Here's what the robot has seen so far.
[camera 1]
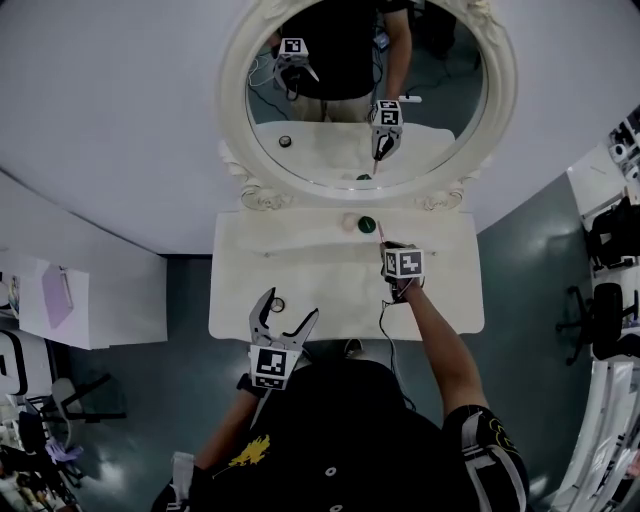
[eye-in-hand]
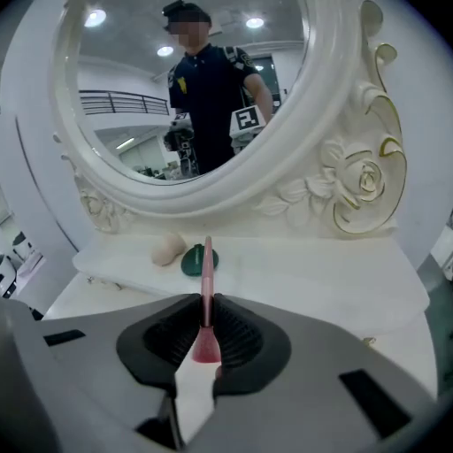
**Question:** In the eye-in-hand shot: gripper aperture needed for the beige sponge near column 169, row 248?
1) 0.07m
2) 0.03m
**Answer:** 2)

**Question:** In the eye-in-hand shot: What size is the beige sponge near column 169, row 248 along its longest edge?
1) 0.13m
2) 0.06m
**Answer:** 2)

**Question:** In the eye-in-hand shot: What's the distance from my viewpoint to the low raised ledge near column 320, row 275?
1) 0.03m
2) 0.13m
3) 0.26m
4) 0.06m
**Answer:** 2)

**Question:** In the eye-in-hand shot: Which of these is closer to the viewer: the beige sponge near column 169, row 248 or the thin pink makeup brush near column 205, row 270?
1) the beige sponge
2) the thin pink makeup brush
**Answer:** 2)

